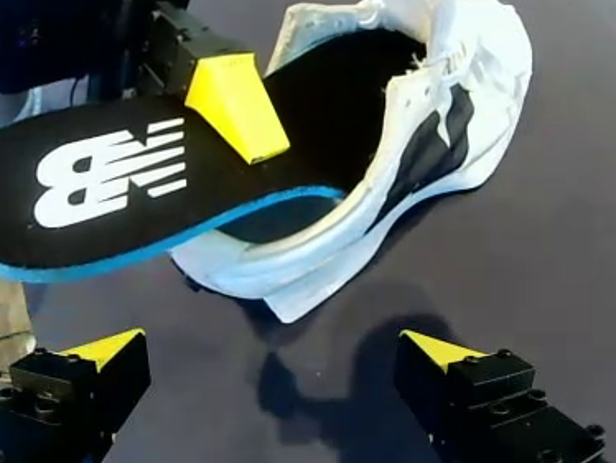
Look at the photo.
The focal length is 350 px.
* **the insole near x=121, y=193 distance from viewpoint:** 0.084 m
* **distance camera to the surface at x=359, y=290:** 0.218 m
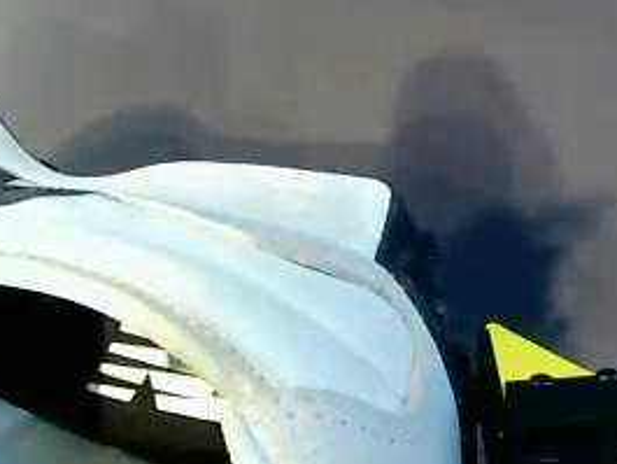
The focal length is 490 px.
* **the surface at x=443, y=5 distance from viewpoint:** 0.248 m
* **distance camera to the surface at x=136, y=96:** 0.309 m
